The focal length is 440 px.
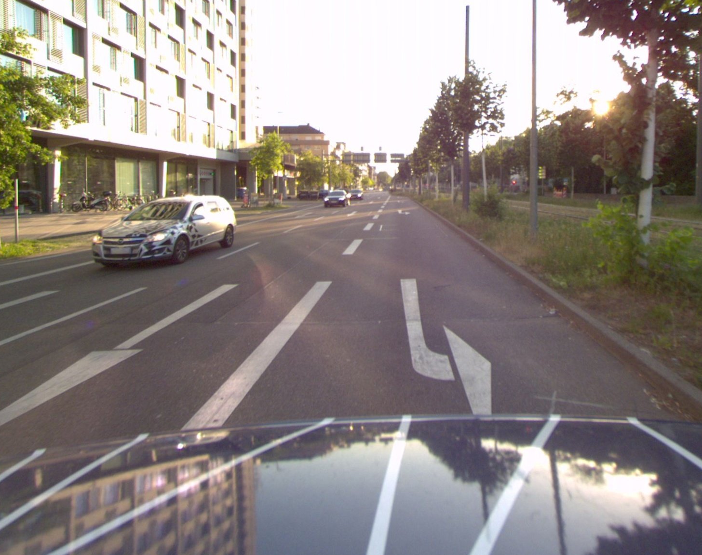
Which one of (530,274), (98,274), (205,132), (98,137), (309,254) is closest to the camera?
(530,274)

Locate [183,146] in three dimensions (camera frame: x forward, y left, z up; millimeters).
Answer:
(36079, 13232, 10631)

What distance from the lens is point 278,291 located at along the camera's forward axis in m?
7.77

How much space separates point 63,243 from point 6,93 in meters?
5.53

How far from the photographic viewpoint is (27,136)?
13.0 m

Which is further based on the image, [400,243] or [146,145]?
[146,145]

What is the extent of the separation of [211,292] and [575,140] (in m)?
32.5

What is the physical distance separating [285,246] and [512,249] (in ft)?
22.8

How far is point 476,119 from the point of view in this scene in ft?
45.6

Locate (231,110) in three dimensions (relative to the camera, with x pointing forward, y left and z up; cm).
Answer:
(4498, 1220, 1733)

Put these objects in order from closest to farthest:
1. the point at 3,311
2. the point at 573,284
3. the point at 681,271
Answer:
the point at 681,271
the point at 573,284
the point at 3,311

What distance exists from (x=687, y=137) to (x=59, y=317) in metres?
52.2

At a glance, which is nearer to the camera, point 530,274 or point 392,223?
point 530,274

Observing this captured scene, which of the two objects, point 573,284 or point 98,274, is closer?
point 573,284

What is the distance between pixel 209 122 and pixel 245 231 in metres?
26.9

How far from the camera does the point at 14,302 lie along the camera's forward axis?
813 centimetres

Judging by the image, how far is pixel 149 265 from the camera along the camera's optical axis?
32.0ft

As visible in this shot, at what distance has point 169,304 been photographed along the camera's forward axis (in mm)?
7355

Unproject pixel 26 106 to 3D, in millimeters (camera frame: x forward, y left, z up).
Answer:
(12827, 8930, 4815)

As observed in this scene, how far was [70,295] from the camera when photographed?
8412 mm

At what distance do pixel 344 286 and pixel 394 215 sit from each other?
16.6 meters

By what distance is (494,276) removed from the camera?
25.6 feet

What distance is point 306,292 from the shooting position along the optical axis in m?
7.52
